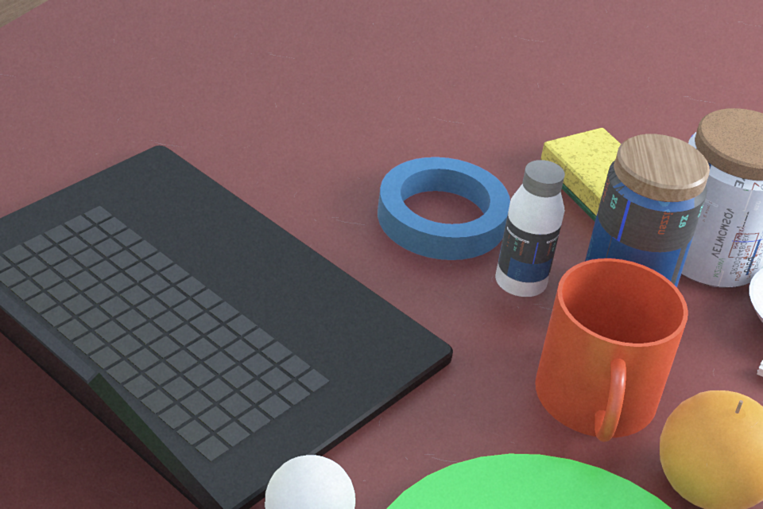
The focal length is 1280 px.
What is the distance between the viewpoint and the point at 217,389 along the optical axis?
896mm

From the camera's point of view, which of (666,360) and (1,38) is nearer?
(666,360)

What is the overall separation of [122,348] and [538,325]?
318 millimetres

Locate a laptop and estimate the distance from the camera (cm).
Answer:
(201, 326), 94.3 cm

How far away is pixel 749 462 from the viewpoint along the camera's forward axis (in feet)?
2.701

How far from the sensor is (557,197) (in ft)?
3.197

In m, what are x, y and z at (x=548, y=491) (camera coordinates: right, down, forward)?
(0.111, 0.158, 0.856)

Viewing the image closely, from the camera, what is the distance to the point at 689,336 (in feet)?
3.298

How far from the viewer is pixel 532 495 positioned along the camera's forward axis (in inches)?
33.60

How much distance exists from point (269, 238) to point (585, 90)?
40.7 cm

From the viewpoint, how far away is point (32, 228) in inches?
39.79

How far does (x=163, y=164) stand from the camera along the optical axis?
1.092 m

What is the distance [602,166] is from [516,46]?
249 millimetres

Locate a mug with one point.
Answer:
[605, 364]

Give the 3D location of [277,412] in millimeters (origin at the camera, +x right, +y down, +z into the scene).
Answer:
(-72, 109, 885)

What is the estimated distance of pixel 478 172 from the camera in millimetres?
1106

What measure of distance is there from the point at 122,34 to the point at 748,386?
2.258 ft

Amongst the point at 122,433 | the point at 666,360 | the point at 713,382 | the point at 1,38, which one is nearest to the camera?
the point at 122,433

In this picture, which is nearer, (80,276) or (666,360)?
(666,360)
